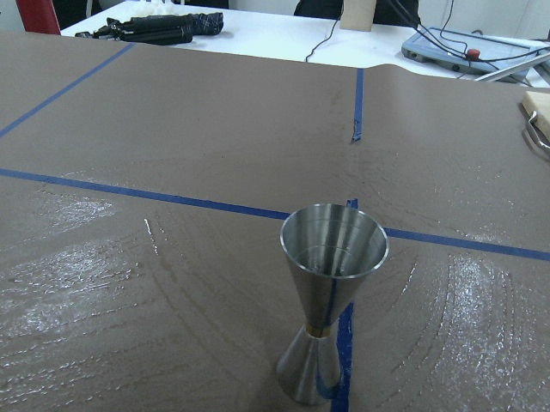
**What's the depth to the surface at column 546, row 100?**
I'd estimate 55.1 centimeters.

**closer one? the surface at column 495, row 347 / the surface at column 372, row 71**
the surface at column 495, row 347

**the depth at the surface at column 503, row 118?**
Depth: 54.3 centimeters.

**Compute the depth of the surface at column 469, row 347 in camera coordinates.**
Roughly 26.8 centimeters.

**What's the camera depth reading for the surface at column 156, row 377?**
Approximately 24.3 centimeters.

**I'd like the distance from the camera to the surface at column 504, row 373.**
Looks like 25.4 centimeters.

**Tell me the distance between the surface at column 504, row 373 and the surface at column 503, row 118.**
approx 40.4 centimeters

